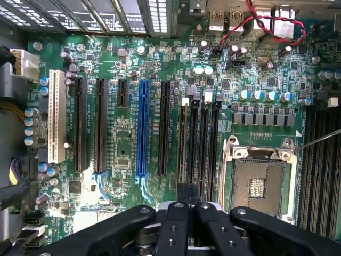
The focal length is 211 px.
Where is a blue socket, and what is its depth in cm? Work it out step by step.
Location: (142, 128)
Endpoints: (141, 176), (144, 79)
Span in the image = sqrt((144 - 141)**2 + (176 - 79)**2) = 97 px
Actual span ~ 9.0 cm
Distance = focal length * actual span / span in the image = 211 * 9.0 / 97 = 19.6 cm
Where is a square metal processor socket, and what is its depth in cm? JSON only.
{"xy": [257, 181], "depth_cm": 20.7}
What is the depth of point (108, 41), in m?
0.199
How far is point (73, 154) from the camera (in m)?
0.196
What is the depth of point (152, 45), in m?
0.199
